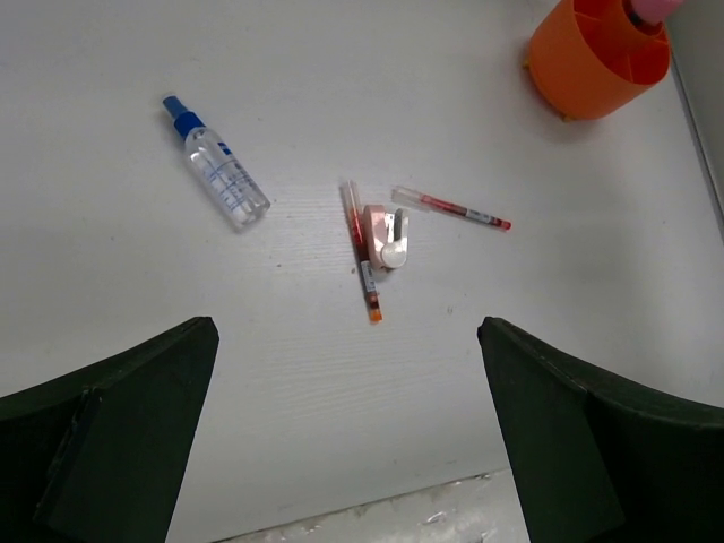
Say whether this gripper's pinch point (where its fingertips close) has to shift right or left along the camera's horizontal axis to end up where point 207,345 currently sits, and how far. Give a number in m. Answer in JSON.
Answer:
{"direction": "left", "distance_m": 0.045}

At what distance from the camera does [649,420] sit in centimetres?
6.3

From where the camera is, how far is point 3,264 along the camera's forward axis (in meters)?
0.33

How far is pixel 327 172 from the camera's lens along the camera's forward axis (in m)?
0.44

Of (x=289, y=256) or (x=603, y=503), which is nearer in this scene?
(x=603, y=503)

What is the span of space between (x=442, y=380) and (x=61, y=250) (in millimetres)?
345

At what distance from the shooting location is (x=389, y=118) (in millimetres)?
475

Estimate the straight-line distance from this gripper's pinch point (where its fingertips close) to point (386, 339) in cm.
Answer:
27.2

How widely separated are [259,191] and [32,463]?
33.5 centimetres

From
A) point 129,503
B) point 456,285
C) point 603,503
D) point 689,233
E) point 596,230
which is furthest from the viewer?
point 689,233

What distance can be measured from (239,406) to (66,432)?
0.30m

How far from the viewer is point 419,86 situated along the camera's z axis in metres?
0.50

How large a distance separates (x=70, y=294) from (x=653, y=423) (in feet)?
1.26

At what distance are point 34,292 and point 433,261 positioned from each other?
1.127ft

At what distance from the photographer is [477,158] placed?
504 mm

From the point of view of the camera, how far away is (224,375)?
0.36 m

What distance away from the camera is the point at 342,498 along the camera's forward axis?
1.217 ft

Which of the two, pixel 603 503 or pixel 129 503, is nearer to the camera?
pixel 603 503

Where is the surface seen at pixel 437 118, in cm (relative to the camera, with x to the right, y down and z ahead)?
(8.1, -18.0, 49.7)

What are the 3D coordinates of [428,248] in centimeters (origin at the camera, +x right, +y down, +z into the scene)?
(6.5, -3.0, 45.5)

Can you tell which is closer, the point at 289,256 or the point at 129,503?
the point at 129,503

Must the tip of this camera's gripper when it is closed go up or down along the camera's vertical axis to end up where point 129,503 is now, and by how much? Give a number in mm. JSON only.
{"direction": "down", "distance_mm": 33}

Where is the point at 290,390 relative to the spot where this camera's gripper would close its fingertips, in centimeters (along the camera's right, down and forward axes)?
(-5.8, 8.0, 22.8)

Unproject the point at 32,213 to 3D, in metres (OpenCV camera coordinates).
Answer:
(-0.259, -0.050, 0.340)

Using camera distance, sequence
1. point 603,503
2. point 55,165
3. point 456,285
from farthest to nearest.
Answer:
point 456,285, point 55,165, point 603,503

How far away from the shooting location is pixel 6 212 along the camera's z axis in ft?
1.10

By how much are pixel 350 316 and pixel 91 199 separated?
0.779ft
